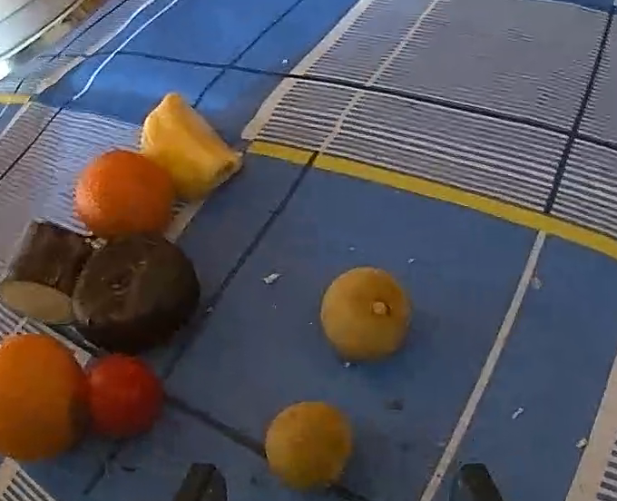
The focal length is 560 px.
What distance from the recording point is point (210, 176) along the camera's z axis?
21.9cm

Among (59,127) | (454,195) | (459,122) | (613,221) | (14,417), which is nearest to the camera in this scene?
(14,417)

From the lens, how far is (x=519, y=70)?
9.06 inches

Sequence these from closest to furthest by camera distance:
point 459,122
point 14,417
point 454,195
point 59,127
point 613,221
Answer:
point 14,417, point 613,221, point 454,195, point 459,122, point 59,127

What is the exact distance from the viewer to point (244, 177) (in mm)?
229

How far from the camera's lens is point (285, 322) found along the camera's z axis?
18.2 cm

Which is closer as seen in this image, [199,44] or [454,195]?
[454,195]

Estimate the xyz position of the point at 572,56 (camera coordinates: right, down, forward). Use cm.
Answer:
(12.0, -9.4, 22.8)

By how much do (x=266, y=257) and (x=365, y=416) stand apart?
7.1cm

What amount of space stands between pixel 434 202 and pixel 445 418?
80mm

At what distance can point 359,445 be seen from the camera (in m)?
0.151

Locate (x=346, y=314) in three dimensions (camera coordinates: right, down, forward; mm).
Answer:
(11, 18, 157)

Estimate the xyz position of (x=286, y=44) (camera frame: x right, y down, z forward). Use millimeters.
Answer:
(-12, -109, 283)

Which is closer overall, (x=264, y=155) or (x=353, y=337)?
(x=353, y=337)

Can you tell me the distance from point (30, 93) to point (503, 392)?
335mm

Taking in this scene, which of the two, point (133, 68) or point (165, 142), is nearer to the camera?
point (165, 142)

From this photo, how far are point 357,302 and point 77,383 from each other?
0.294 feet

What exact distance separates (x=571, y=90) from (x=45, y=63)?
341 mm

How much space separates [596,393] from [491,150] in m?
0.102

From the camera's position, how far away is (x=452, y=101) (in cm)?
22.7

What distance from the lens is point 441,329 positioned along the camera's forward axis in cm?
16.7

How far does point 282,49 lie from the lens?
28.0 centimetres

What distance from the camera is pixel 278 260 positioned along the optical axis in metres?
0.199
